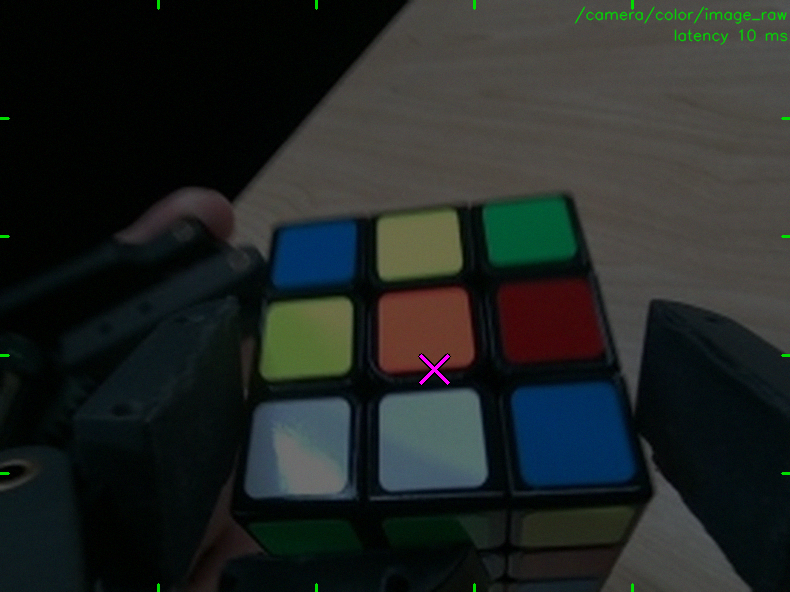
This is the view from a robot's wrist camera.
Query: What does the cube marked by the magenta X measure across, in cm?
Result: 5.2 cm
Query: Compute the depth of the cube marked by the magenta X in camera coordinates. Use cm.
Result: 10.2 cm
